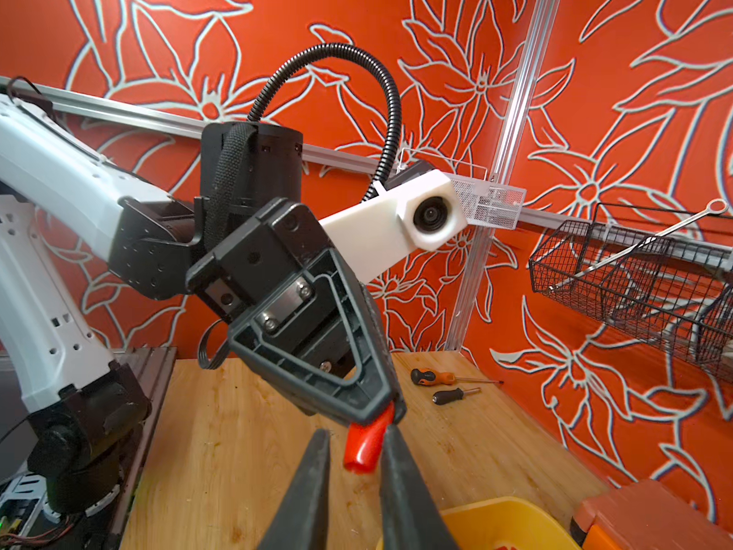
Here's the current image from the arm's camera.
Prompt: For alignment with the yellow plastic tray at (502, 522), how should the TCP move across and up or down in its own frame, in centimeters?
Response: 18.4 centimeters to the right; 35.9 centimeters down

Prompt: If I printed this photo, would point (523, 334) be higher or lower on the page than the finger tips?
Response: higher

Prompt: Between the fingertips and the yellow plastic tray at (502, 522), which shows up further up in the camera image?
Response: the fingertips

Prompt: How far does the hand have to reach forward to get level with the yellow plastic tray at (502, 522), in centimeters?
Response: 15.6 centimeters

